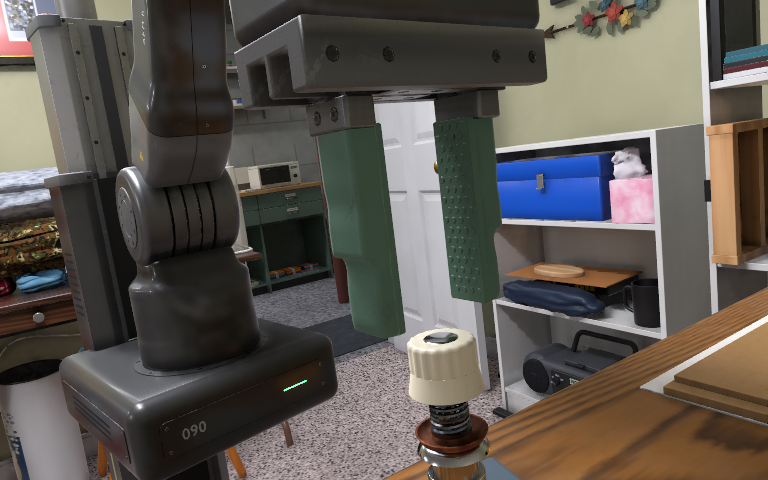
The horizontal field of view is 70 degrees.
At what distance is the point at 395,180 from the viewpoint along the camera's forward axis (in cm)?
250.0

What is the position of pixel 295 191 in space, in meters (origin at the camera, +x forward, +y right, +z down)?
(4.530, -0.725, -0.397)

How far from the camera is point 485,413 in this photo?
202.7 centimetres

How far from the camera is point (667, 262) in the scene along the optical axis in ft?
4.60

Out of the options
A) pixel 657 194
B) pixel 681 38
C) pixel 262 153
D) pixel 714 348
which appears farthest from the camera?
pixel 262 153

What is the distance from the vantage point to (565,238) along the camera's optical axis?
196.6 cm

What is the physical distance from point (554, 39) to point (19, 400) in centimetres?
214.4

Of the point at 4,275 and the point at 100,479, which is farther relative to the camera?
the point at 100,479

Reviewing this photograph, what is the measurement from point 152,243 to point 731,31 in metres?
1.26

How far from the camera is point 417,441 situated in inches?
74.49

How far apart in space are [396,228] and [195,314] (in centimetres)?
197.2

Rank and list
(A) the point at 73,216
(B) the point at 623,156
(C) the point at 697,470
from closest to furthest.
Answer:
1. (C) the point at 697,470
2. (A) the point at 73,216
3. (B) the point at 623,156

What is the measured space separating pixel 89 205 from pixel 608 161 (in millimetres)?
1295

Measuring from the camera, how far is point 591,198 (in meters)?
1.55

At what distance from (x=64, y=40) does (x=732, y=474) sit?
850 millimetres

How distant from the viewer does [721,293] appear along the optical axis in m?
1.29

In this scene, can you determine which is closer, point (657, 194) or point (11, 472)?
point (657, 194)

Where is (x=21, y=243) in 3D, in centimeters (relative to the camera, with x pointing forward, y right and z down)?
(160.4, -105.1, 1.0)

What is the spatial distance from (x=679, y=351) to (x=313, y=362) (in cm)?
40.9

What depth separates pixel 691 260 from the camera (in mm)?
1460

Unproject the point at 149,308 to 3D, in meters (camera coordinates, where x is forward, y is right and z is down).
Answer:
(0.629, -0.267, 0.078)

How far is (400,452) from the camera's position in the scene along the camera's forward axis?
1.84 meters

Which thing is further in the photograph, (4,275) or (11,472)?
(11,472)
